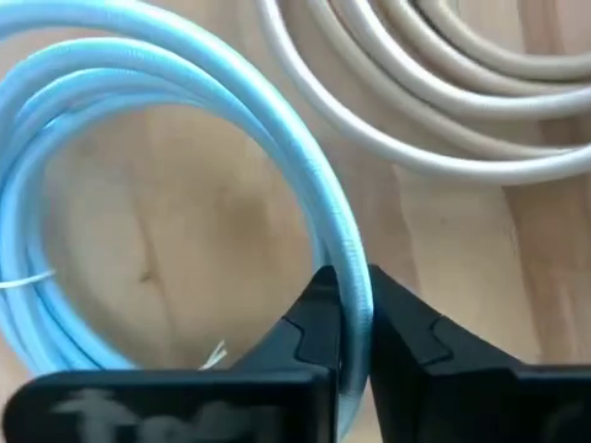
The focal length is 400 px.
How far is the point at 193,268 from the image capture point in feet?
0.486

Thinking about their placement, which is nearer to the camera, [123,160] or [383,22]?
[383,22]

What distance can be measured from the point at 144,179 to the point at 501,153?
11.9 cm

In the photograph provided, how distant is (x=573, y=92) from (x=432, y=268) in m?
0.066

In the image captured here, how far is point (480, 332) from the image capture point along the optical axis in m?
0.130

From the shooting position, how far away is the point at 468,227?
4.91 inches

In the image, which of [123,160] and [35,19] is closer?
[35,19]

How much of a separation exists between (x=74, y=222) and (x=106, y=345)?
4.7cm

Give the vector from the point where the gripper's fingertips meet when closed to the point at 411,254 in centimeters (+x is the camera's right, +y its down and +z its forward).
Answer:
(2.1, -0.8, 2.2)

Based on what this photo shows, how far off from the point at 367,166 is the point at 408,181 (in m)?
0.014

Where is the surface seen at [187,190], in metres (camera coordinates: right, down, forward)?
(-0.037, -0.011, 0.143)

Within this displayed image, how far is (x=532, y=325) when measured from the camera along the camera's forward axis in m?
0.126

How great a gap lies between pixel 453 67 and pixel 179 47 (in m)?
0.078

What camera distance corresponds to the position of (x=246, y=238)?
14.1 cm

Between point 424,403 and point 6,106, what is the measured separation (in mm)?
127

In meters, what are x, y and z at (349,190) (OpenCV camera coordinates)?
(0.018, -0.010, 0.131)

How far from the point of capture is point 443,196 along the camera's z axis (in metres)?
0.125

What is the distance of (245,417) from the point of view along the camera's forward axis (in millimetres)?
36

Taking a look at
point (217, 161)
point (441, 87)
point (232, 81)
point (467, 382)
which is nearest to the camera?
point (467, 382)

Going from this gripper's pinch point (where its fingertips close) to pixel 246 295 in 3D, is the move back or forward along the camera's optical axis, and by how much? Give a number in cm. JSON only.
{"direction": "forward", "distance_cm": 3.7}

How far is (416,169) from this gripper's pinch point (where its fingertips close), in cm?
3.9

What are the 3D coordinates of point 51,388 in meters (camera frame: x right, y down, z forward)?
(-0.021, 0.015, 0.036)

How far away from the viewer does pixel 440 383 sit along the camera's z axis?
5.7 cm

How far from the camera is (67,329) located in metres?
0.145

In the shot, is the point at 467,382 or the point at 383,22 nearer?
the point at 467,382

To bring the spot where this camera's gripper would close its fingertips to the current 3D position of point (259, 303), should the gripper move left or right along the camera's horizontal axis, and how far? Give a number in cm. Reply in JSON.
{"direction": "left", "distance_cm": 3.0}

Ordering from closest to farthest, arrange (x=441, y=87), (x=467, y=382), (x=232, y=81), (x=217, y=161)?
1. (x=467, y=382)
2. (x=232, y=81)
3. (x=441, y=87)
4. (x=217, y=161)
